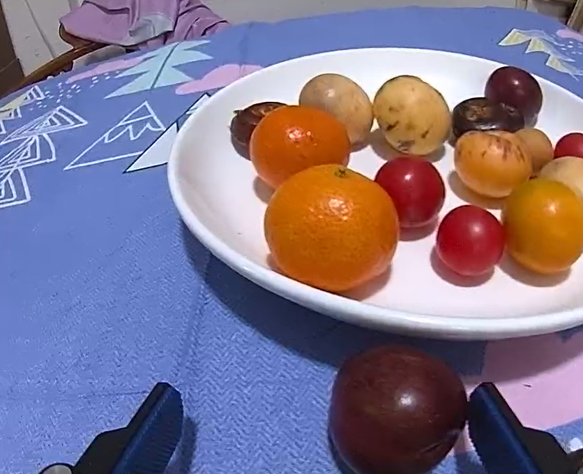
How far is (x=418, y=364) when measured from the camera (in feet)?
0.35

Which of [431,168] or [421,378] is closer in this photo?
[421,378]

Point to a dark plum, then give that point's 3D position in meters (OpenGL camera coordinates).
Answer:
[395, 415], at (0.026, -0.044, -0.098)

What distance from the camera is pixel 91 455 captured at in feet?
0.26

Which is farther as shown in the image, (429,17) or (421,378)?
(429,17)

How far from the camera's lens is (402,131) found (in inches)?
8.22

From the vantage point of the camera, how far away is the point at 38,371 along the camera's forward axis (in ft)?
0.51

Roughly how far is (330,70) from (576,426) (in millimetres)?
262

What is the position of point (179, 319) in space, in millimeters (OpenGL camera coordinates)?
(-46, -33, -169)

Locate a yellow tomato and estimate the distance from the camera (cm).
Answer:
(545, 225), 13.9 cm

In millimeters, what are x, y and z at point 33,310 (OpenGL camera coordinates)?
(-128, -33, -182)

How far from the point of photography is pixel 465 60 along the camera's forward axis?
279mm

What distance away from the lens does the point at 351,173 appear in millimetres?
147

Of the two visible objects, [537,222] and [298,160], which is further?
[298,160]

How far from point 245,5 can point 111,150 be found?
1.10 m

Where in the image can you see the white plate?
(220,209)

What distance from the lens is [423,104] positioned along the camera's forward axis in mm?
206

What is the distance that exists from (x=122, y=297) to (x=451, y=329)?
14.1 centimetres

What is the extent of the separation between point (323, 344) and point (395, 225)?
0.166 feet

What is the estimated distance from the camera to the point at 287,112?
7.50 inches
